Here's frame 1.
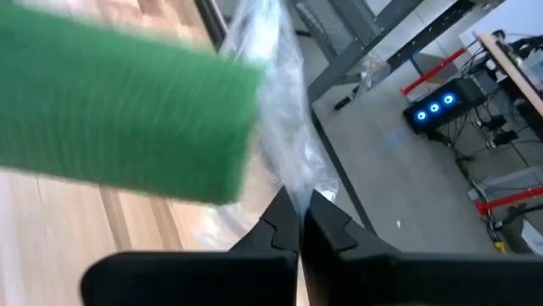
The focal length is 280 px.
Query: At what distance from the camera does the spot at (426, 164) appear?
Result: 2.28 m
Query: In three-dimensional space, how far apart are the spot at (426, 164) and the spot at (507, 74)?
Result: 1.03 m
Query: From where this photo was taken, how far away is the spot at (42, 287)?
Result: 0.22 m
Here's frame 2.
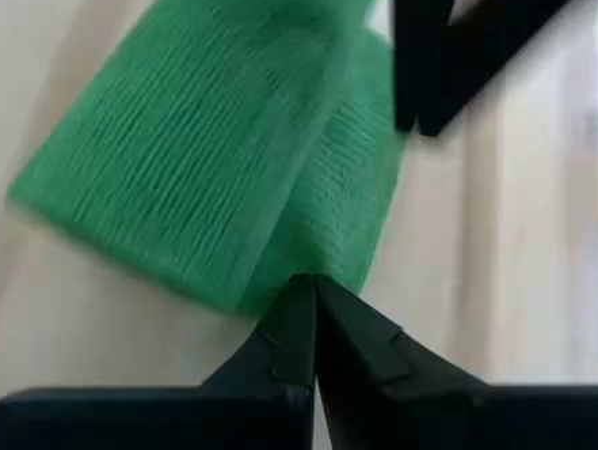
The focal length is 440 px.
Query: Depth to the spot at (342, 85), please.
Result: 0.12 m
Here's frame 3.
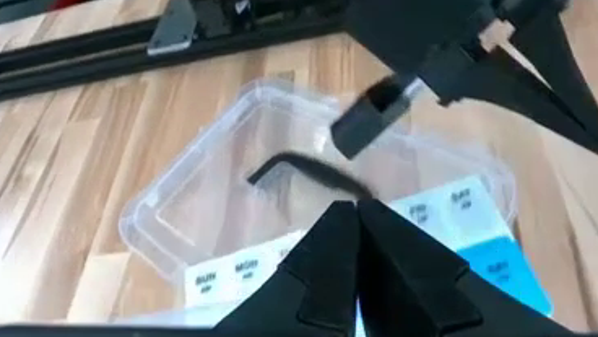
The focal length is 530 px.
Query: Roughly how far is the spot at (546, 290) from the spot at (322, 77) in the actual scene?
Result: 0.26 m
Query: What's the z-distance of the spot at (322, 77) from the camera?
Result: 0.48 m
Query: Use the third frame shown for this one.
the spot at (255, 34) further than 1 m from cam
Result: no
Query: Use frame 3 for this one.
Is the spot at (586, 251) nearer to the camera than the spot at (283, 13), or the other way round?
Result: the spot at (586, 251)
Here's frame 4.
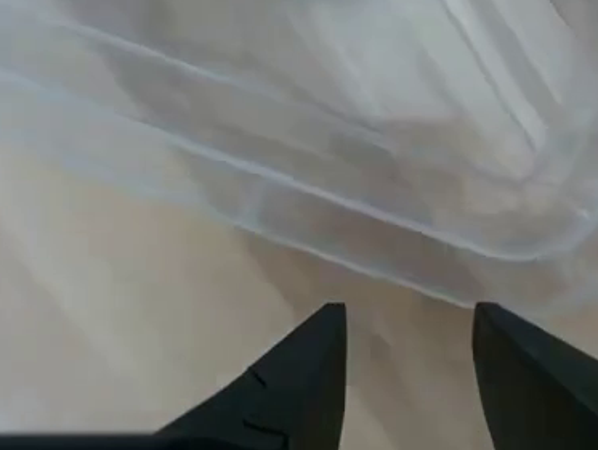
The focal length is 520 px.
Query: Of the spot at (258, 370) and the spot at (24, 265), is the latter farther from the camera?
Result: yes
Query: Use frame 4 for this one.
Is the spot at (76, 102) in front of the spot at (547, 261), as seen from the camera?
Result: no
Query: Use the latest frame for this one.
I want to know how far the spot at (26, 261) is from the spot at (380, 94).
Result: 0.11 m
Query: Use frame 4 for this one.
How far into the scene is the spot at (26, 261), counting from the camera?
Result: 0.16 m
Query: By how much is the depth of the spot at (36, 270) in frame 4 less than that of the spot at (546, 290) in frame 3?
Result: 0.15 m
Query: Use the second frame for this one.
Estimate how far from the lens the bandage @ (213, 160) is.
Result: 0.10 m
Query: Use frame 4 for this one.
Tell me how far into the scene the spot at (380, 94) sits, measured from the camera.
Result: 0.14 m
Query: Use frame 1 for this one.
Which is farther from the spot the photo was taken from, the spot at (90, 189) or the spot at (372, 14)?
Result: the spot at (372, 14)
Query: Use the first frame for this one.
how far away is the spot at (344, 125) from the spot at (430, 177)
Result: 0.90 m
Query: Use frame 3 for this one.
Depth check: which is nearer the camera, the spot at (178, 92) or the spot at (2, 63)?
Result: the spot at (178, 92)
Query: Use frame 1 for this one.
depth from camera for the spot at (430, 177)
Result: 2.21 m
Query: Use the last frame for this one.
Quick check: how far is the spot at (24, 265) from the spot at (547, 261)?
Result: 0.15 m
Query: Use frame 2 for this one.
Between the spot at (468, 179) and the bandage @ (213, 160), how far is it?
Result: 0.09 m
